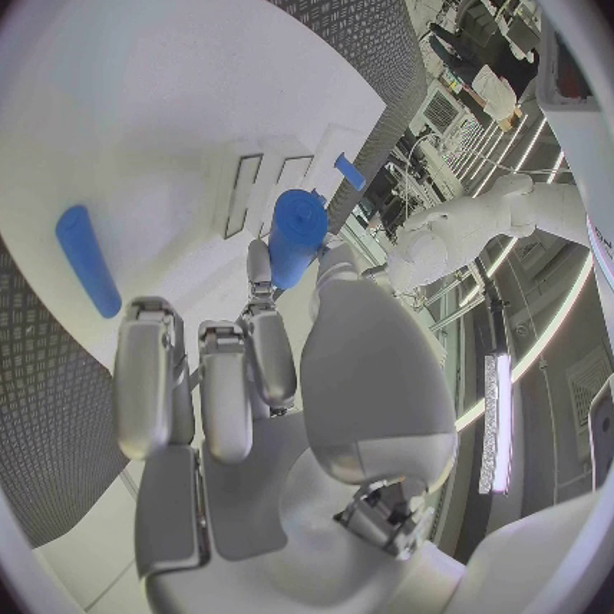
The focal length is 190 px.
Query: Does the gap between the lens and the spot at pixel (190, 299) exceed 3 inches?
Result: Yes.
Query: Figure out whether the spot at pixel (398, 116) or the spot at pixel (263, 145) is nearer the camera.
Result: spot at pixel (263, 145)
Query: Check: the spot at pixel (182, 287) nearer than 4.4 inches to camera?
Result: No.
Query: what depth is the spot at pixel (230, 109) at
I need it in inches.
Result: 2.9
Query: Compute the norm of the vector from the spot at pixel (263, 145) to the spot at pixel (182, 287). I need it in inches.
Result: 4.3
Query: How far would I have to move to get from the spot at pixel (319, 144) to the spot at pixel (190, 299) in a straight line (inches)?
Result: 6.9
Query: the spot at pixel (319, 144) vs the spot at pixel (221, 131), which is further away
Result: spot at pixel (319, 144)
